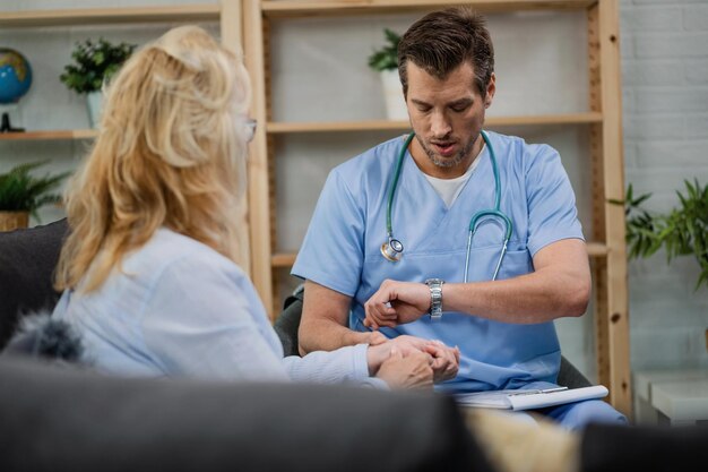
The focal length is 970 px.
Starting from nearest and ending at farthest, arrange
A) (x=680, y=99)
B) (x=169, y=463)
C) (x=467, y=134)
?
1. (x=169, y=463)
2. (x=467, y=134)
3. (x=680, y=99)

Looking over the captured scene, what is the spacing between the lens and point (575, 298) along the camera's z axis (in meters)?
1.84

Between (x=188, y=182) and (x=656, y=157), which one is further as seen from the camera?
(x=656, y=157)

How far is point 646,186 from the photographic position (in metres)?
3.39

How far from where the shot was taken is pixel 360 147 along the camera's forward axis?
11.2 ft

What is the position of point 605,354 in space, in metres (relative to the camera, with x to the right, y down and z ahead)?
(0.84, 0.40, 3.24)

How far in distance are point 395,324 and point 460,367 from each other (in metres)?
0.17

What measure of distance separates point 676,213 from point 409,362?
1.82m

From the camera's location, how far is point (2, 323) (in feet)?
3.94

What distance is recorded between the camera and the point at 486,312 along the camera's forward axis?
1.80 meters

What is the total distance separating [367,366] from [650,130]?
7.30 feet

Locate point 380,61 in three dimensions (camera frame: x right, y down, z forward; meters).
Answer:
(0.09, -0.58, 3.22)

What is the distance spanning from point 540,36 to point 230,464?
303 cm

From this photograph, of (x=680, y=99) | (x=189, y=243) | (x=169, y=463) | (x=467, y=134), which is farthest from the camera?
(x=680, y=99)

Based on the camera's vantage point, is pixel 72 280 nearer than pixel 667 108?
Yes

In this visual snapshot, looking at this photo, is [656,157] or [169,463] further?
[656,157]

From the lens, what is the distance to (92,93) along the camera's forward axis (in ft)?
10.5

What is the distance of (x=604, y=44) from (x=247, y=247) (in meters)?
1.29

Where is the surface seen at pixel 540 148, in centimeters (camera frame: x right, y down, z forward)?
(39, -18, 205)

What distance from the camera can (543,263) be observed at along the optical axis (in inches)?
74.3

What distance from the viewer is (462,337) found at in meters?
1.89

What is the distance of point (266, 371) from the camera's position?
105cm

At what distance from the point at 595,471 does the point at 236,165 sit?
0.67 metres
